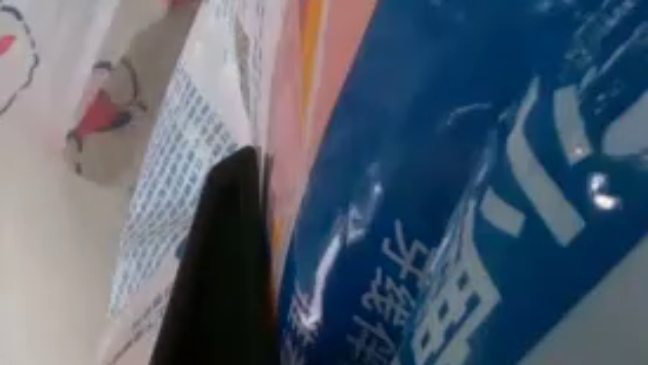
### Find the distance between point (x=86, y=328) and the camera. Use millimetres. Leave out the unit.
348

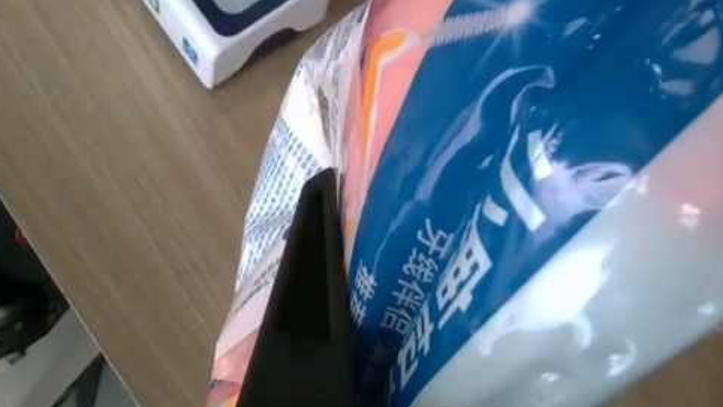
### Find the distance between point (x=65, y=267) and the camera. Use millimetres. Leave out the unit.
294

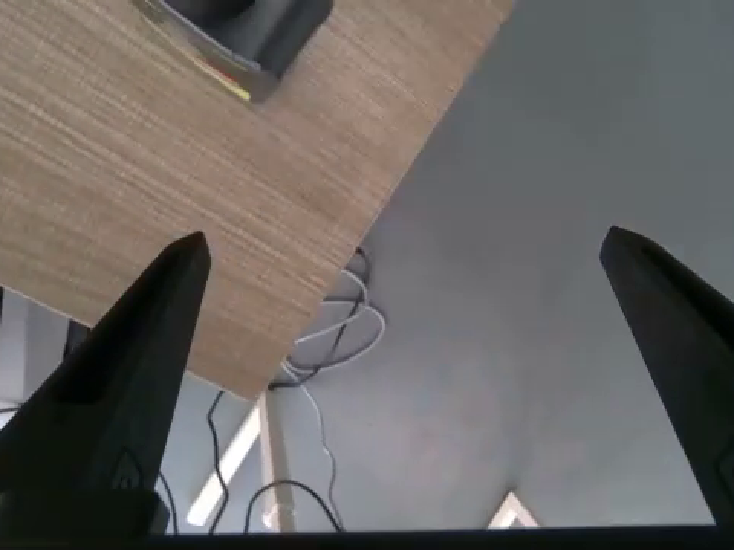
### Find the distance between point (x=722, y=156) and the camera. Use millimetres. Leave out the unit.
1114

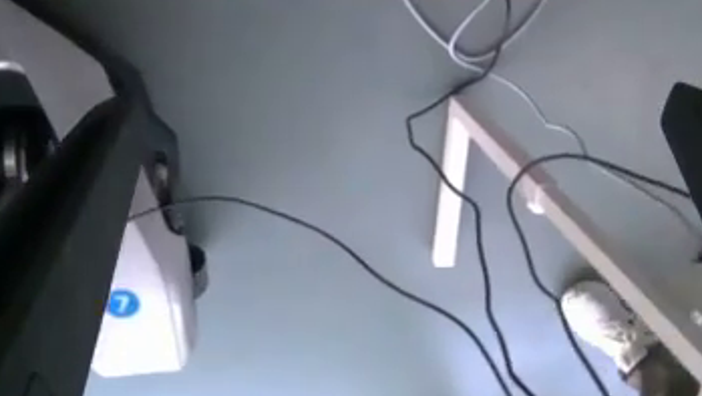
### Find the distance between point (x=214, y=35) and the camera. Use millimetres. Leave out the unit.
941

